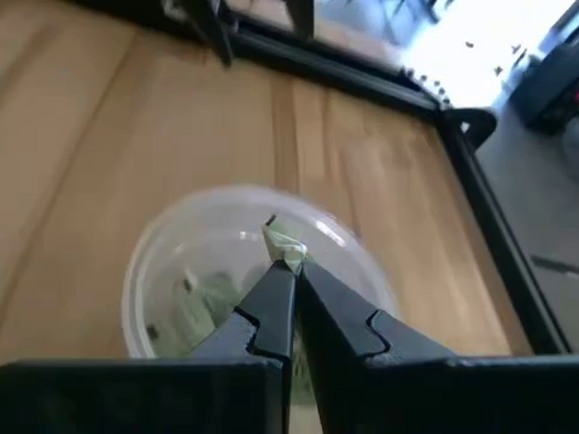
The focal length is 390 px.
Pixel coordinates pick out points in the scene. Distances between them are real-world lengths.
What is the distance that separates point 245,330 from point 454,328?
10.18 inches

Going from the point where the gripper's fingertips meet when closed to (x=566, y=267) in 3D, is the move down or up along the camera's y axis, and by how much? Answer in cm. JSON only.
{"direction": "down", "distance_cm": 22.9}

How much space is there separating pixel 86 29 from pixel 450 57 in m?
3.383

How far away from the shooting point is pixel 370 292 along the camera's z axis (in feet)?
0.556

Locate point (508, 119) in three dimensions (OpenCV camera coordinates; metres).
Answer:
(1.601, -0.712, 2.956)

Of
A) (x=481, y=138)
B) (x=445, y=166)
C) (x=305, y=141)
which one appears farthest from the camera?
(x=481, y=138)

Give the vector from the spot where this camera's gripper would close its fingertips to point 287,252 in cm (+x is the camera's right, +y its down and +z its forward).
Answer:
(-0.5, -0.8, 0.3)

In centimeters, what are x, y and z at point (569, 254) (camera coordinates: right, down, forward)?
(143.8, 19.5, 208.9)

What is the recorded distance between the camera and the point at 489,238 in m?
0.366

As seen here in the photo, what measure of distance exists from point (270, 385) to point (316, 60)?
43.4 centimetres

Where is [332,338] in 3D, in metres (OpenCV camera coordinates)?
(0.008, 0.023, 0.074)

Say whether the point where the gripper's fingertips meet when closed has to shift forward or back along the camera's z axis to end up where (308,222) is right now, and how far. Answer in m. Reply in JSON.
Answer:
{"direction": "forward", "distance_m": 0.069}

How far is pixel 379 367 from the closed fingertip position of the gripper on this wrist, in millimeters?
56

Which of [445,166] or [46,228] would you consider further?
[445,166]

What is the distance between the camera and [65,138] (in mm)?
256

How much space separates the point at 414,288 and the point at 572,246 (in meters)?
2.331

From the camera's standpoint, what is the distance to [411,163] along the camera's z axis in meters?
0.405

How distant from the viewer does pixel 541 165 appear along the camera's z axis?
8.723 feet

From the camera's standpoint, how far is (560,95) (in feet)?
9.080

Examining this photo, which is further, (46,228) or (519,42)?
(519,42)

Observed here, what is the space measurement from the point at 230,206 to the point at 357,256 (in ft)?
0.195

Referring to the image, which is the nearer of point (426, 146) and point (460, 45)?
point (426, 146)

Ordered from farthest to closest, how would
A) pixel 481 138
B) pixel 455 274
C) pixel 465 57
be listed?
1. pixel 465 57
2. pixel 481 138
3. pixel 455 274

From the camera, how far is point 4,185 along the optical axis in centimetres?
21.8

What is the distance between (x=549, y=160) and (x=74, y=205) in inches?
125.54

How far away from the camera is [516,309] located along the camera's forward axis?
32.2 cm

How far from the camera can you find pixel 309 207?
0.181m
